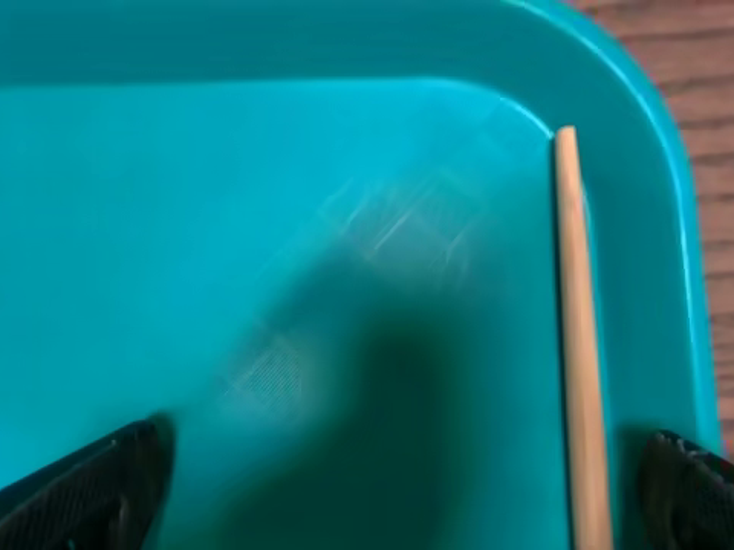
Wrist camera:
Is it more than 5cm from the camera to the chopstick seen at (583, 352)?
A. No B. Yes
B
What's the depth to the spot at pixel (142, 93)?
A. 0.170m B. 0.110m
B
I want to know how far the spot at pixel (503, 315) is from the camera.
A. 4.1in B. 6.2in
A
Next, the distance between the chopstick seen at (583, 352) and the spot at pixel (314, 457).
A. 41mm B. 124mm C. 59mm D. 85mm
C
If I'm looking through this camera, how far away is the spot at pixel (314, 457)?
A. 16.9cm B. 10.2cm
B
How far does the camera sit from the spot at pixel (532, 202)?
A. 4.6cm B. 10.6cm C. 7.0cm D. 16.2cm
B
